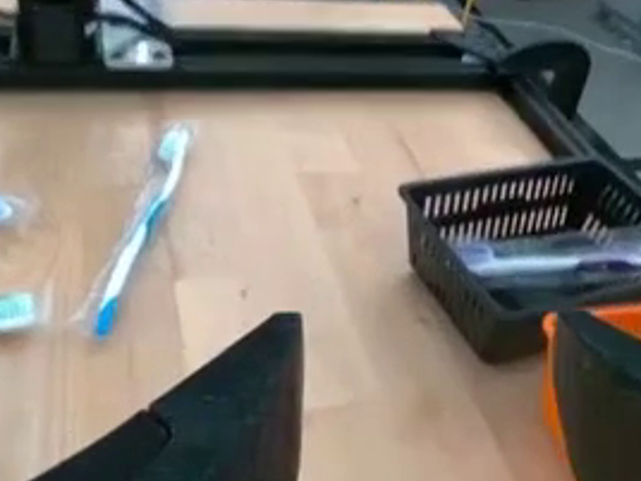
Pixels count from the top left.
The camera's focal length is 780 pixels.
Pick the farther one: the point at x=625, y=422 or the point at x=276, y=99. the point at x=276, y=99
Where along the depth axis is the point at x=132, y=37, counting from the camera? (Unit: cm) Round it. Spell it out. fifty-nine centimetres
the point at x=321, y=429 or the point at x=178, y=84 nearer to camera the point at x=321, y=429
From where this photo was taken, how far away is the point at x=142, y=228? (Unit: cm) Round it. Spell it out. forty-five centimetres
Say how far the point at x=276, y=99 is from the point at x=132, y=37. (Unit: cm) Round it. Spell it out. twelve centimetres
